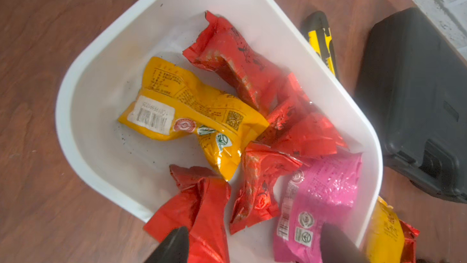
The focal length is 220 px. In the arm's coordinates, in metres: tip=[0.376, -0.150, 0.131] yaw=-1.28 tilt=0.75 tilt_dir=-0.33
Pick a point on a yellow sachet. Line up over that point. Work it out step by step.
Yellow sachet: pixel (178, 107)
Where the gripper would land: (223, 204)
Error right in the image ≈ -0.025 m
Error up in the image ≈ 0.059 m
Image right, in the arm's axes = (cos(yaw), sin(yaw)) = (cos(-1.28), sin(-1.28)) = (0.287, -0.958)
Image up, in the arm's axes = (-sin(yaw), cos(yaw)) = (0.958, 0.287)
Move = error right × image right + error up × image up = -0.025 × (0.287, -0.958) + 0.059 × (0.958, 0.287) = (0.049, 0.041) m
Goal = tip + move = (0.376, -0.150) + (0.049, 0.041) = (0.425, -0.109) m
Distance to move = √(0.049² + 0.041²) = 0.064 m
Already lined up (within 0.02 m)? 0.064 ≥ 0.02, so no
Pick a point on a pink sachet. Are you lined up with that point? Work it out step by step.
Pink sachet: pixel (320, 195)
Where the gripper would land: (223, 204)
Error right in the image ≈ 0.113 m
Error up in the image ≈ -0.015 m (measured parallel to the ground, though from here the point appears above the landing spot)
Image right, in the arm's axes = (cos(yaw), sin(yaw)) = (cos(-1.28), sin(-1.28)) = (0.287, -0.958)
Image up, in the arm's axes = (-sin(yaw), cos(yaw)) = (0.958, 0.287)
Move = error right × image right + error up × image up = 0.113 × (0.287, -0.958) + (-0.015) × (0.958, 0.287) = (0.018, -0.113) m
Goal = tip + move = (0.376, -0.150) + (0.018, -0.113) = (0.394, -0.263) m
Distance to move = √(0.018² + (-0.113)²) = 0.114 m
Lined up (within 0.02 m)? 0.114 ≥ 0.02, so no
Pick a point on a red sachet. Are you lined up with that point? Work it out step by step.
Red sachet: pixel (266, 164)
Where the gripper would land: (223, 204)
Error right in the image ≈ 0.042 m
Error up in the image ≈ 0.019 m
Image right, in the arm's axes = (cos(yaw), sin(yaw)) = (cos(-1.28), sin(-1.28)) = (0.287, -0.958)
Image up, in the arm's axes = (-sin(yaw), cos(yaw)) = (0.958, 0.287)
Move = error right × image right + error up × image up = 0.042 × (0.287, -0.958) + 0.019 × (0.958, 0.287) = (0.030, -0.035) m
Goal = tip + move = (0.376, -0.150) + (0.030, -0.035) = (0.406, -0.185) m
Distance to move = √(0.030² + (-0.035)²) = 0.046 m
Lined up (within 0.02 m)? 0.046 ≥ 0.02, so no
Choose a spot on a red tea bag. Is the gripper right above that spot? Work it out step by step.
Red tea bag: pixel (221, 53)
Where the gripper would land: (223, 204)
Error right in the image ≈ 0.005 m
Error up in the image ≈ 0.101 m
Image right, in the arm's axes = (cos(yaw), sin(yaw)) = (cos(-1.28), sin(-1.28)) = (0.287, -0.958)
Image up, in the arm's axes = (-sin(yaw), cos(yaw)) = (0.958, 0.287)
Move = error right × image right + error up × image up = 0.005 × (0.287, -0.958) + 0.101 × (0.958, 0.287) = (0.098, 0.024) m
Goal = tip + move = (0.376, -0.150) + (0.098, 0.024) = (0.474, -0.126) m
Distance to move = √(0.098² + 0.024²) = 0.101 m
Lined up (within 0.02 m)? 0.101 ≥ 0.02, so no
